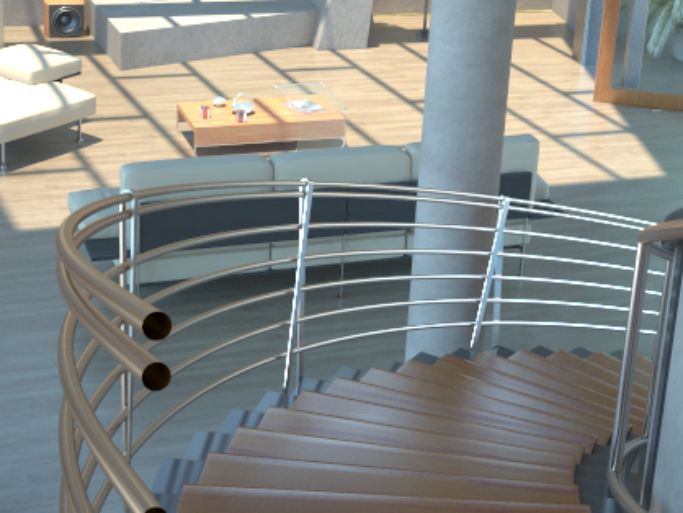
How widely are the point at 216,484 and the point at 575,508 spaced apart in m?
0.91

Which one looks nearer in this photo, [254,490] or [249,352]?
[254,490]

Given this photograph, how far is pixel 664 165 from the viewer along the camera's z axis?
1156cm

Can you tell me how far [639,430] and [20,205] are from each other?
567 cm

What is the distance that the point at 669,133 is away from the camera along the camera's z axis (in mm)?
12322

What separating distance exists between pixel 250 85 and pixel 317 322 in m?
4.60

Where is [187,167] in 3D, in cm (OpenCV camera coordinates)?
(-88, -52, 848)

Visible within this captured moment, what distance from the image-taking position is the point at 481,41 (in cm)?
630

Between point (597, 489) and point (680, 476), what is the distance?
23.9 inches

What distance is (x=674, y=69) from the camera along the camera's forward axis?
12781 millimetres

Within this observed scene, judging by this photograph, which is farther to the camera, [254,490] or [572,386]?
[572,386]

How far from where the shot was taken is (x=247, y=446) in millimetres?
4150

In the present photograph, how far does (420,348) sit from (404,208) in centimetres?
212

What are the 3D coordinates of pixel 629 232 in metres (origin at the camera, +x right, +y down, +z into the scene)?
(2.06, -0.16, 10.25)

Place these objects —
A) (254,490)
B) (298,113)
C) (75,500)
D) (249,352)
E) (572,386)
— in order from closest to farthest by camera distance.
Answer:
1. (75,500)
2. (254,490)
3. (572,386)
4. (249,352)
5. (298,113)

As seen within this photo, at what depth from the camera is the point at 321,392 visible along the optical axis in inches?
195

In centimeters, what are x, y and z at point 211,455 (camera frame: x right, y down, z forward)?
(-33, 51, 387)

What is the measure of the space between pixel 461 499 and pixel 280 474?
1.75ft

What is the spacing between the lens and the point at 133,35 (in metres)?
13.0

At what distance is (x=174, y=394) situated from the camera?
26.0ft

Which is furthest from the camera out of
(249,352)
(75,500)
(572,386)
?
(249,352)

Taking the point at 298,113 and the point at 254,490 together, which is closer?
the point at 254,490

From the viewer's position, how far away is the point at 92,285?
127 centimetres
